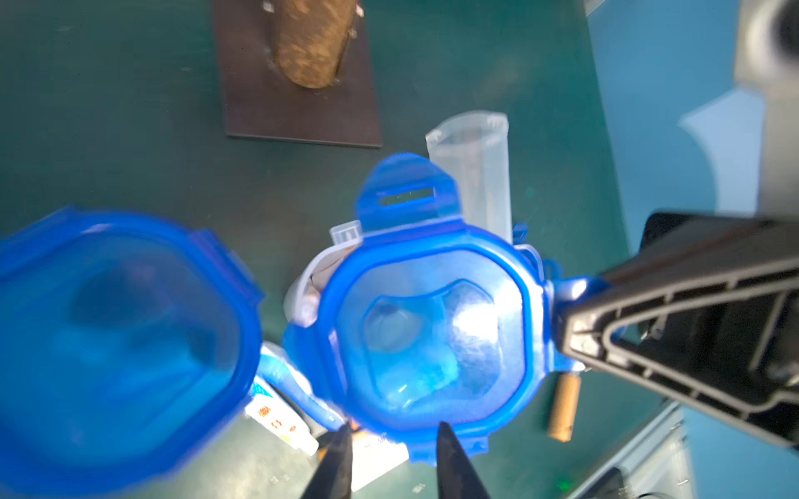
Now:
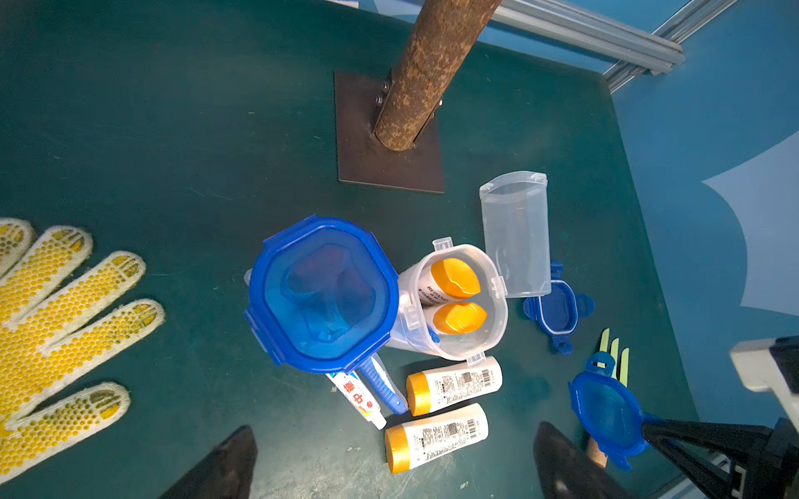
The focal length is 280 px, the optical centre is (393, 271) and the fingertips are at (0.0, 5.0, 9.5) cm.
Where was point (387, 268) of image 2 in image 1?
[239, 288]
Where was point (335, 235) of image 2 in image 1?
[124, 244]
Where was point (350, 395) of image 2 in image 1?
[266, 421]
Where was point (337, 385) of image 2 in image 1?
[249, 412]
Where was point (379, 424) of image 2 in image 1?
[309, 448]
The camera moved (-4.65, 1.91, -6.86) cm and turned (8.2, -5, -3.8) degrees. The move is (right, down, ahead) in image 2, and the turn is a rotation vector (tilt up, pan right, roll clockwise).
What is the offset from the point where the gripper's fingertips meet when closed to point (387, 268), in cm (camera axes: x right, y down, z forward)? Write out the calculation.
In image 1: (239, 288)
Lens distortion: small
Corrected for the turn = (239, 288) rotated by (-8.2, 5, 3.8) degrees = (265, 318)
Shift in x = 265 − 387 = -122 px
Pixels from centre = 265 − 393 = -128 px
Depth = (focal length × move right − pixels from centre × move ahead) / shift = (280 × (-4.65) − (-128) × (-6.86)) / (-122) = (-1302 − 878.08) / (-122) = -2180.08 / (-122) = 17.9 cm
Right of the camera = (x − centre x) × depth / focal length = (387 − 393) × 17.9 / 280 = -0.4 cm
Down from the camera = (y − centre y) × depth / focal length = (268 − 271) × 17.9 / 280 = -0.2 cm
Offset = (right, down, depth) − fingertips = (-0.4, -0.2, 17.9) − (0.0, 5.0, 9.5) = (-0.4, -5.2, 8.4) cm
Is that point where the fingertips would close? no
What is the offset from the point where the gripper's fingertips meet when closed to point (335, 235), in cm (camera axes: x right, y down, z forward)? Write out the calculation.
In image 1: (124, 244)
Lens distortion: small
Corrected for the turn = (124, 244) rotated by (-8.2, 5, 3.8) degrees = (170, 269)
Shift in x = 170 − 335 = -165 px
Pixels from centre = 170 − 393 = -223 px
Depth = (focal length × move right − pixels from centre × move ahead) / shift = (280 × (-4.65) − (-223) × (-6.86)) / (-165) = (-1302 − 1529.78) / (-165) = -2831.78 / (-165) = 17.2 cm
Right of the camera = (x − centre x) × depth / focal length = (335 − 393) × 17.2 / 280 = -3.6 cm
Down from the camera = (y − centre y) × depth / focal length = (235 − 271) × 17.2 / 280 = -2.2 cm
Offset = (right, down, depth) − fingertips = (-3.6, -2.2, 17.2) − (0.0, 5.0, 9.5) = (-3.6, -7.2, 7.7) cm
Is that point where the fingertips would close? no
